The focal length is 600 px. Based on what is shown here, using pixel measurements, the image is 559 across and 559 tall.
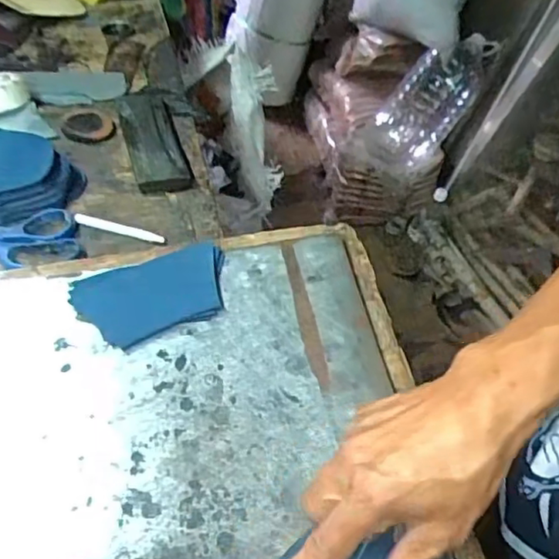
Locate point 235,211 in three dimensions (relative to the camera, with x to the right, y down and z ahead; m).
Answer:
(-0.072, -0.111, 0.973)

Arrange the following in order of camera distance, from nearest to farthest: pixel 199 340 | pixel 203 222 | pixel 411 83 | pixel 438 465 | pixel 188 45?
1. pixel 438 465
2. pixel 199 340
3. pixel 203 222
4. pixel 188 45
5. pixel 411 83

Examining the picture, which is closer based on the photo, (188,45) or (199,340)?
(199,340)

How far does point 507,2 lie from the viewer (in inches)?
62.61

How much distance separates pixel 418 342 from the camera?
1.635 m

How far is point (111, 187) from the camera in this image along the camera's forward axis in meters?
0.594

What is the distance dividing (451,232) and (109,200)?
1.316m

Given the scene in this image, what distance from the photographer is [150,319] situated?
0.457 m

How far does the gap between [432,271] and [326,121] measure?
69.1 centimetres

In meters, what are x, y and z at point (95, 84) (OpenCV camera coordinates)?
(-0.227, -0.240, 0.736)

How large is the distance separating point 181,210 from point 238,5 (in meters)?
1.688

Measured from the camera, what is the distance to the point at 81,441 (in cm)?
40.2

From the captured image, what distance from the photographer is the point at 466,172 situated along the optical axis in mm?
1783

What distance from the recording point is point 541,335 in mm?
318

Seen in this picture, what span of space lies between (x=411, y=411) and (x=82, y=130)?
18.99 inches

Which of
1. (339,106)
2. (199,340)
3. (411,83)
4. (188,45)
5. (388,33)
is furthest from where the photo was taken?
(339,106)

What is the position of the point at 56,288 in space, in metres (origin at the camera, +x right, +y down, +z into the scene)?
(-0.178, 0.007, 0.477)

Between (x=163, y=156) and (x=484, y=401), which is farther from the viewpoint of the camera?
(x=163, y=156)

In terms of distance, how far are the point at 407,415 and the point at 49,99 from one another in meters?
0.603

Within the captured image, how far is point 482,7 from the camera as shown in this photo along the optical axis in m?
1.636

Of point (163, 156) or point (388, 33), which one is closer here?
point (163, 156)

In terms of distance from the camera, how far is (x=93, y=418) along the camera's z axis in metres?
0.412

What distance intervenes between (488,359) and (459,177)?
1561 mm
